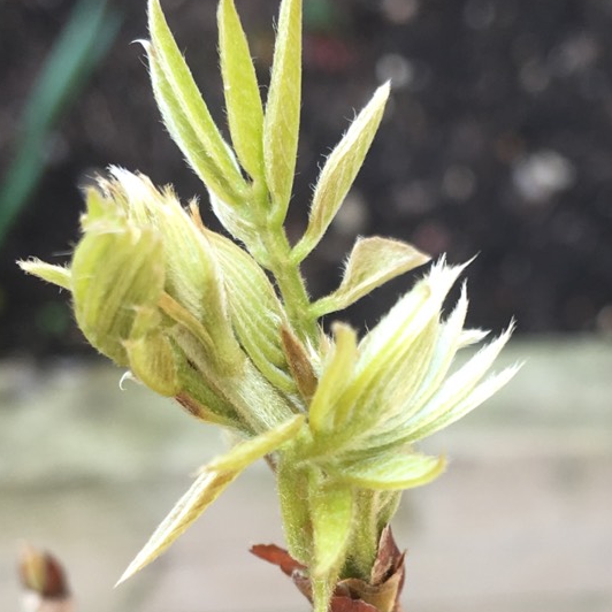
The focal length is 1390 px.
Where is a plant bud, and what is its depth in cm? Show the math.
Location: (113, 274)
Edge pixels: (108, 186), (113, 359)
Apparent span = sqrt((113 - 108)^2 + (359 - 186)^2) = 173 px
Real span: about 2.1 cm
Distance = focal length * real span / apparent span = 1390 * 2.1 / 173 = 16.9 cm
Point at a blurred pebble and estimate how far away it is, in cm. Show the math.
Location: (542, 175)
Edge pixels: (514, 183), (574, 167)
Apparent span = sqrt((574 - 514)^2 + (183 - 167)^2) = 62 px
Real span: about 2.2 cm
Distance = focal length * real span / apparent span = 1390 * 2.2 / 62 = 49.3 cm
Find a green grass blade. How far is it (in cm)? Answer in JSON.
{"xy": [45, 115], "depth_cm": 45.1}
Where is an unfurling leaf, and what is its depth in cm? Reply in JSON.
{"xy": [284, 98], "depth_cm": 17.9}
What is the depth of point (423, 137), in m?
0.483
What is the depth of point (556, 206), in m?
0.487
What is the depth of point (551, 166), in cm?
48.5
